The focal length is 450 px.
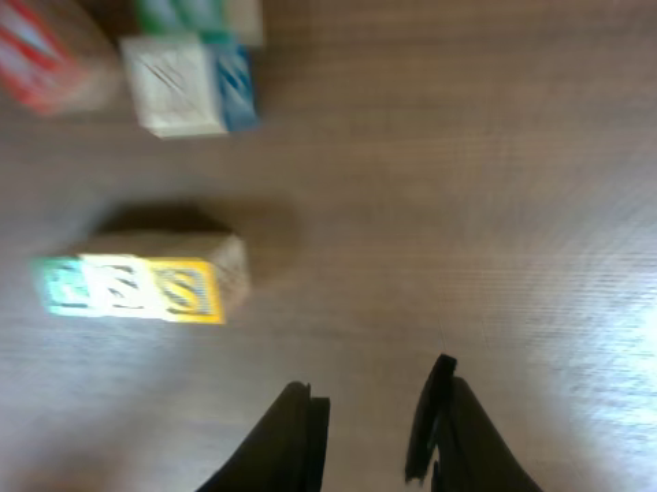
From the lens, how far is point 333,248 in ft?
0.69

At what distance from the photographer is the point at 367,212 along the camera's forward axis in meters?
0.20

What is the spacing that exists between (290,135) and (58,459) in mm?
302

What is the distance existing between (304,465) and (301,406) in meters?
0.01

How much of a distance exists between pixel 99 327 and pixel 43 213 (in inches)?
2.83

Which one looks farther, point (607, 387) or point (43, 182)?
point (43, 182)

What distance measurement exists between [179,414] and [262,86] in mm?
205

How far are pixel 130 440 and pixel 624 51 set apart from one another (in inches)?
13.53

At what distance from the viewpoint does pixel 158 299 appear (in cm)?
20.8

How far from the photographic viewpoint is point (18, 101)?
8.85 inches

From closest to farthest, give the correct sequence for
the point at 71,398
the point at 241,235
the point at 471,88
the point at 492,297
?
the point at 471,88 → the point at 492,297 → the point at 241,235 → the point at 71,398

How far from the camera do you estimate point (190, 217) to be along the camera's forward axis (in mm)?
224

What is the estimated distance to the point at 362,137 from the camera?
7.41 inches

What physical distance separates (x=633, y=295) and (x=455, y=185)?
90mm

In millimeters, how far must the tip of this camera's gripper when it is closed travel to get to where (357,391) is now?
151

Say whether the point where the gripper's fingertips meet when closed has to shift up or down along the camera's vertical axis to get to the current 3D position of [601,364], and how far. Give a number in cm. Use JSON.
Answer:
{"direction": "down", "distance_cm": 2.0}

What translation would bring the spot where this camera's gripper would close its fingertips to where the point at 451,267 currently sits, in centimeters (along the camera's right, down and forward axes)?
(5.2, -2.5, 10.5)

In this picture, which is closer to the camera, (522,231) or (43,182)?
(522,231)

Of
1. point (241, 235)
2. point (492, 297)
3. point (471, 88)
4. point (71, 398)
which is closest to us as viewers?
point (471, 88)

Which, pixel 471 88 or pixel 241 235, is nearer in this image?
pixel 471 88

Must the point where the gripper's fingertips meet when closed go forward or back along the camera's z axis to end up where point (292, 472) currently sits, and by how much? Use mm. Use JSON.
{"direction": "back", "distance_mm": 30}

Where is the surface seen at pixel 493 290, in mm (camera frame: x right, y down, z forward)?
(75, 20, 198)

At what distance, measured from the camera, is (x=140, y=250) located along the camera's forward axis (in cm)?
21.1

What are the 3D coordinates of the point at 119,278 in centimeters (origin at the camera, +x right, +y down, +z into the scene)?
(-9.6, 1.5, 20.8)

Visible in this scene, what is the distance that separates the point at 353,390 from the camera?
239 mm

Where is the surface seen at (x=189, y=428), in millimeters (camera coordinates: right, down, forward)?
(-87, 115, 282)

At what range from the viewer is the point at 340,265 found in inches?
8.40
